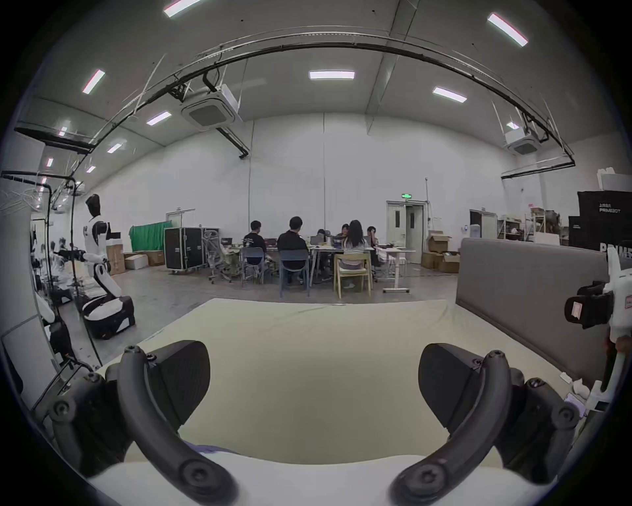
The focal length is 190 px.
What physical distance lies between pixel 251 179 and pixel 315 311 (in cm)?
598.1

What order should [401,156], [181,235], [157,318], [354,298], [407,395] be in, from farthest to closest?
[401,156] → [181,235] → [354,298] → [157,318] → [407,395]

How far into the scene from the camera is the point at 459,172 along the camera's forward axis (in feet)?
17.798

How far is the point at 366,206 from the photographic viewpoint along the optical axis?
582.8 cm

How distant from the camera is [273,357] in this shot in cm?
72.5

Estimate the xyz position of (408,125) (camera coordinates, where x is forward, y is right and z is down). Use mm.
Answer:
(5353, 3452, -4795)

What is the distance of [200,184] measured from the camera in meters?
6.030

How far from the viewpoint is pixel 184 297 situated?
2.696 metres

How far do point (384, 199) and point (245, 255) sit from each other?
15.331 feet

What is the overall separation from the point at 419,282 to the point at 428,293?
0.873 metres

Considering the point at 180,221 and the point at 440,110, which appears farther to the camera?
the point at 180,221

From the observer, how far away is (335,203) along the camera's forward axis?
587.0 cm

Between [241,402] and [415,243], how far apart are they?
6.976m

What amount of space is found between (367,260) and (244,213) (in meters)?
4.743

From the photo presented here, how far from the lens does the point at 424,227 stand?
19.258 ft

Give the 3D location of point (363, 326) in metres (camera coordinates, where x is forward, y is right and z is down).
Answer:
(1.004, 0.271, 0.416)

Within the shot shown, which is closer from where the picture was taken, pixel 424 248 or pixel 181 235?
pixel 181 235

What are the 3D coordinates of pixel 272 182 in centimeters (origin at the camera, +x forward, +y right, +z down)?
(590.5, -146.9, -238.6)

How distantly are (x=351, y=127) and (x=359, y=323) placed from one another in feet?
21.886

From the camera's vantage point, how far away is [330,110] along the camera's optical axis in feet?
17.672

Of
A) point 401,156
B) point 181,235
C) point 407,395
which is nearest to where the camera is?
point 407,395

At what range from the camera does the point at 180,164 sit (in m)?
5.965

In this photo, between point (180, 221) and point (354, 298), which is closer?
point (354, 298)
